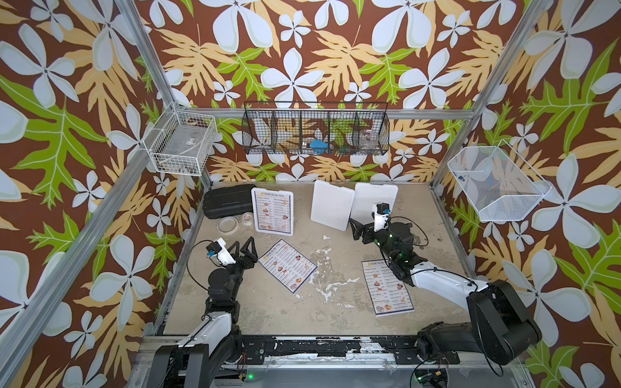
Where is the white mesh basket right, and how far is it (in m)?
(498, 184), 0.841 m
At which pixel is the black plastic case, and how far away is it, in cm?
(219, 202), 106.8 cm
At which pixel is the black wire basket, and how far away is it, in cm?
(284, 127), 101.1 cm
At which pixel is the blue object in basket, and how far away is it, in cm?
(318, 146), 95.8 cm
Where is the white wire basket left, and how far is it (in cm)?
(180, 142), 86.3 cm
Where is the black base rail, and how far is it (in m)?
(251, 350), 0.751 m
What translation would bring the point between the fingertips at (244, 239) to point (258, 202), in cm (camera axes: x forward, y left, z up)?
12.5, -2.3, 13.1
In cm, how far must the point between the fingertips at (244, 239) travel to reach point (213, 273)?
19.5
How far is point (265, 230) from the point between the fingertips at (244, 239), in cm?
20.4
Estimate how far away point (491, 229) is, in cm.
87.8
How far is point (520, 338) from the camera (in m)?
0.429
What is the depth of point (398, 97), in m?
0.919
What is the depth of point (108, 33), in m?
0.651
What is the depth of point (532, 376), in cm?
71.7
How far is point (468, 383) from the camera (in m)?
0.714
